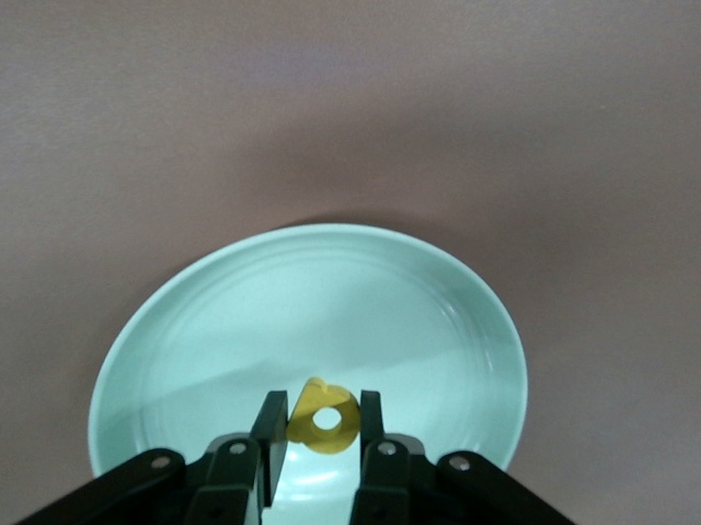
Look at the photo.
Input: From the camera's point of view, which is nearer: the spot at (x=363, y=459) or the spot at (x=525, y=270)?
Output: spot at (x=363, y=459)
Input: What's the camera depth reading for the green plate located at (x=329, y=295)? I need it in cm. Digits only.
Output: 19.3
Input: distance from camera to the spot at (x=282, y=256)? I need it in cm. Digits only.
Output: 17.8
